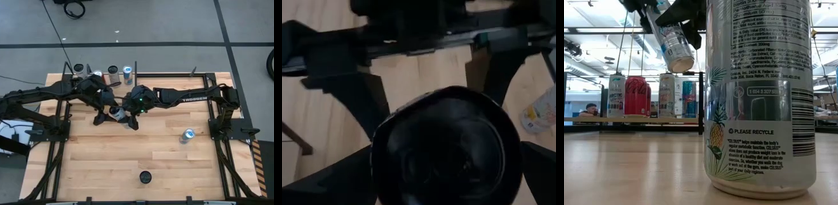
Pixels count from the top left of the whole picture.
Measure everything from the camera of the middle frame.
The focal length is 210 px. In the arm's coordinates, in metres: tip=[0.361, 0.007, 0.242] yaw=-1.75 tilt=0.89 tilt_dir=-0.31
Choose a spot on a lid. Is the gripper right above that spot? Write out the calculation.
Lid: at (445, 158)
Going straight down, the gripper lands at: (459, 152)
Offset right in the picture: about -0.013 m
Offset up in the picture: about -0.013 m
Picture right, in the arm's axes = (cos(yaw), sin(yaw)) = (cos(-1.75), sin(-1.75)) = (-0.178, -0.984)
Picture up, in the arm's axes = (-sin(yaw), cos(yaw)) = (0.984, -0.178)
Move = offset right * picture right + offset up * picture up = -0.013 * (-0.178, -0.984) + (-0.013) * (0.984, -0.178) = (-0.010, 0.015) m
New position = tip + move = (0.361, 0.007) + (-0.010, 0.015) = (0.351, 0.022) m
Length of the move = sqrt((-0.010)^2 + 0.015^2) = 0.018 m
Lined up (within 0.02 m)? 0.018 < 0.02, so yes
